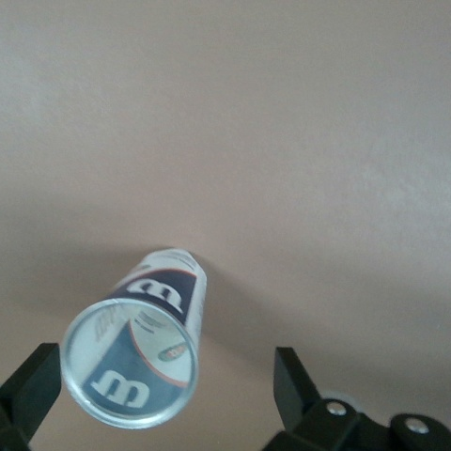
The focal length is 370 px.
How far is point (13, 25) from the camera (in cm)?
38.8
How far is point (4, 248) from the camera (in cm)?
41.5
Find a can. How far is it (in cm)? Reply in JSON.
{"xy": [111, 380], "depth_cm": 23.3}
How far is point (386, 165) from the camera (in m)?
0.374
